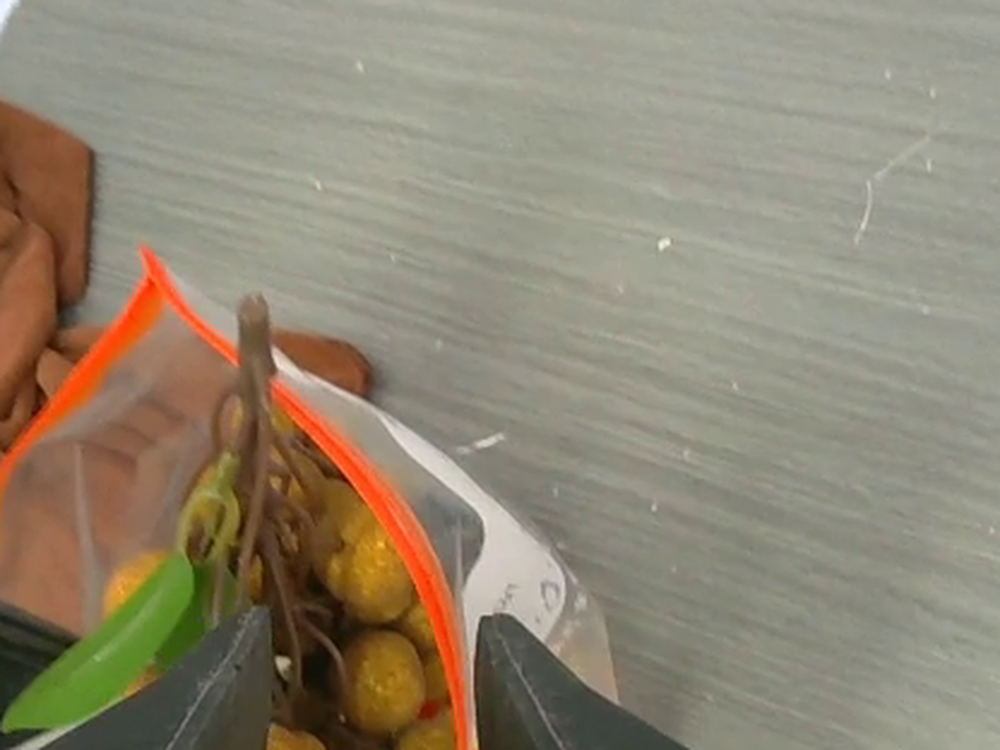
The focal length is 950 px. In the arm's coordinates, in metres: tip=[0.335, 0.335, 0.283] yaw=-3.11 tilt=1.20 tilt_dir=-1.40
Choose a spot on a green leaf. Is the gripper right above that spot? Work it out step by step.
Green leaf: pixel (99, 669)
Going straight down, the gripper lands at: (589, 743)
Offset right in the picture ≈ -0.063 m
Offset up in the picture ≈ 0.000 m
Picture right, in the arm's axes = (cos(yaw), sin(yaw)) = (cos(-3.11), sin(-3.11)) = (-1.000, -0.032)
Picture up, in the arm's axes = (-sin(yaw), cos(yaw)) = (0.032, -1.000)
Move = offset right · picture right + offset up · picture up = -0.063 · (-1.000, -0.032) + 0.000 · (0.032, -1.000) = (0.063, 0.002) m
New position = tip + move = (0.335, 0.335) + (0.063, 0.002) = (0.398, 0.337) m
Distance to move = √(0.063² + 0.002²) = 0.063 m
Lined up (within 0.02 m)? 0.063 ≥ 0.02, so no
